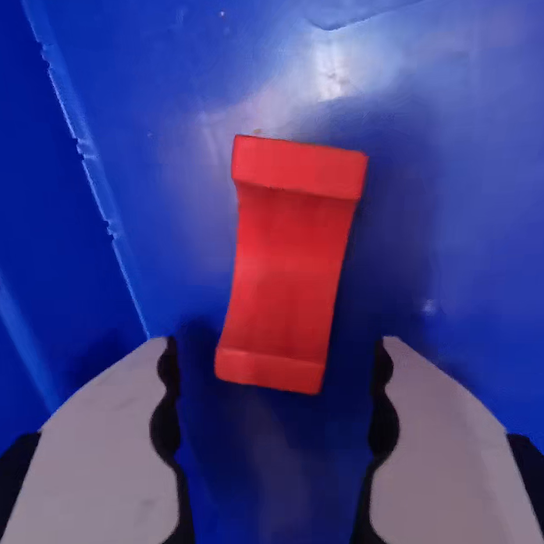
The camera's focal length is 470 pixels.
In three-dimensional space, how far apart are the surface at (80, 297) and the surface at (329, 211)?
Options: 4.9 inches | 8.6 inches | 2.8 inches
2.8 inches
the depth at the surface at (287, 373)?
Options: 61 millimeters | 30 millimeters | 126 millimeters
126 millimeters
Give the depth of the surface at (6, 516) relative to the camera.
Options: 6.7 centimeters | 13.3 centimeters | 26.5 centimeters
6.7 centimeters
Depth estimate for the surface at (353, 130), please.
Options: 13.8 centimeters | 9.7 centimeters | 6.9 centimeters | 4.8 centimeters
13.8 centimeters
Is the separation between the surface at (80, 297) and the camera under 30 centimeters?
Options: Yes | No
Yes
